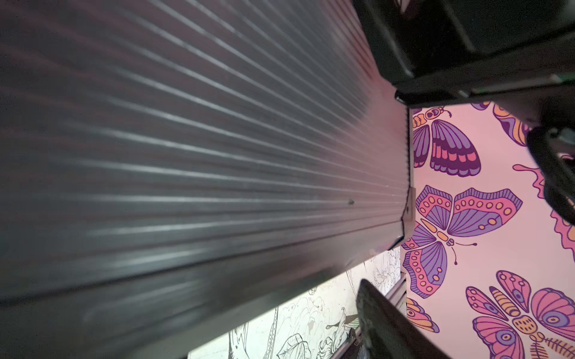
- relative depth the surface at (396, 238) wrt the surface at (263, 75) (centimetres): 9.2
- distance from camera to the surface at (510, 342) (centimetres): 40.1
- the surface at (399, 213) depth (from camera) (centimetres): 15.0
- the surface at (386, 20) observed depth (centimetres): 8.0
